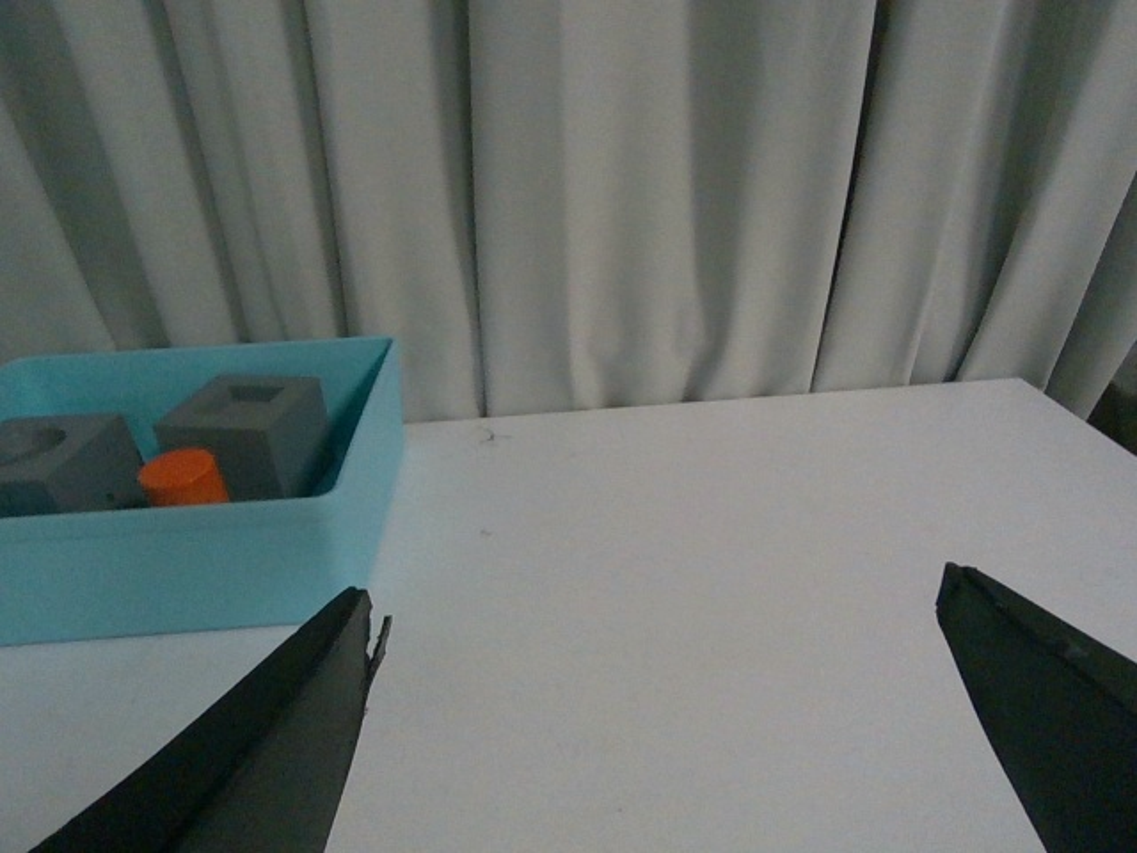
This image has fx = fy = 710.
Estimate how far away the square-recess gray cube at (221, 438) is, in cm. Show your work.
Real span ≈ 12.2 cm
Edges: (159, 438), (325, 438)
Span in pixels = 325 − 159 = 166 px
Distance = focal length × real span ÷ span in pixels = 710 × 12.2 ÷ 166 = 52.2 cm
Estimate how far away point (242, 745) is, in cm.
6.9
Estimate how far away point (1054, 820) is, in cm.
8.1
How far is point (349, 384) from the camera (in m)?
0.618
